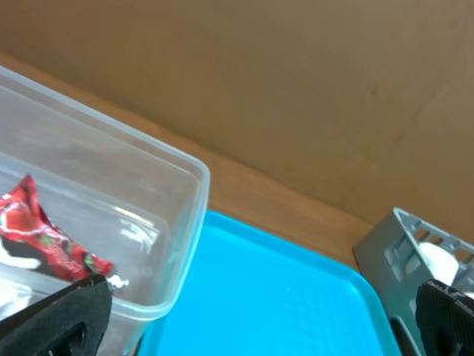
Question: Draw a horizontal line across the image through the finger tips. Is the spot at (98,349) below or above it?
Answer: The spot at (98,349) appears below the finger tips in the image.

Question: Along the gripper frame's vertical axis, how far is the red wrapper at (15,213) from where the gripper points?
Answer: It's 7.2 cm down.

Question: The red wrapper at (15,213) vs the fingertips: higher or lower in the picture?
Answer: The red wrapper at (15,213) is higher in the picture.

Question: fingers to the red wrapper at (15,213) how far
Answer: Around 27.3 cm to the red wrapper at (15,213).

